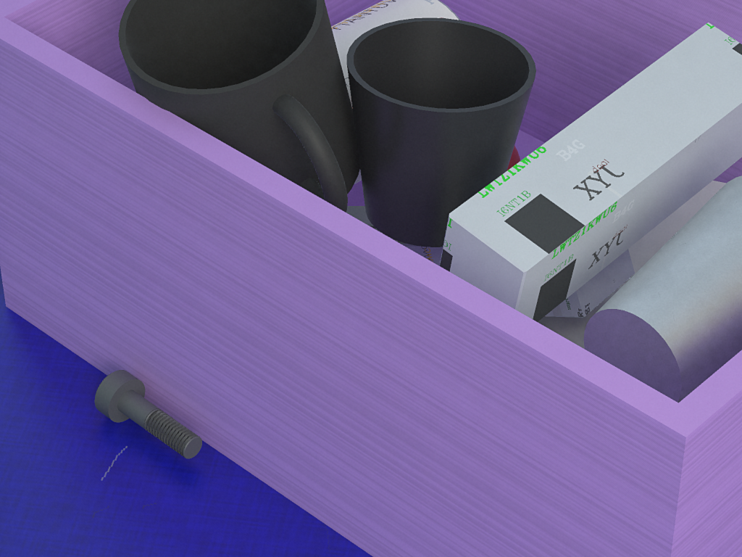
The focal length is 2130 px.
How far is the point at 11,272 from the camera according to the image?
1.045 m

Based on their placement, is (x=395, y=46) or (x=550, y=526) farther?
(x=395, y=46)

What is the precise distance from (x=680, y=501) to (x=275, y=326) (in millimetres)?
209

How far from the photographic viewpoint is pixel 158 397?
1003mm

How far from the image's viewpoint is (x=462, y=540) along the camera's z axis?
881 millimetres

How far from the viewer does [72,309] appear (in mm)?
1020

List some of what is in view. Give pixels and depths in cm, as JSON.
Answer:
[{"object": "bolt", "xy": [132, 404], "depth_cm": 98.8}, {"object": "mug", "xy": [262, 106], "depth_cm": 89.5}]

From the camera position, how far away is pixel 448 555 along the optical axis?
2.932 ft

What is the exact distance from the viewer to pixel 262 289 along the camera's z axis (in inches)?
35.23

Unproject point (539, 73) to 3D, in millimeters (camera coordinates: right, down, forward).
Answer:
(90, -110, 1145)

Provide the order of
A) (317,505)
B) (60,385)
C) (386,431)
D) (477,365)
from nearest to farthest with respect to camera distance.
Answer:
(477,365), (386,431), (317,505), (60,385)

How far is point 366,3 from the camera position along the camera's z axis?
116.1cm

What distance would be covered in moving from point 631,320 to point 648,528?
3.15 inches

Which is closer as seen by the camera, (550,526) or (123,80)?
(550,526)

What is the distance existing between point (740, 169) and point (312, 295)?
30.0 cm

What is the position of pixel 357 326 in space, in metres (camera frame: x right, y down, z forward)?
(-0.005, 0.019, 0.859)

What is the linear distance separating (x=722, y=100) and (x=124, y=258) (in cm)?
27.5

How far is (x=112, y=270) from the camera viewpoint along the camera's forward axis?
0.976 meters
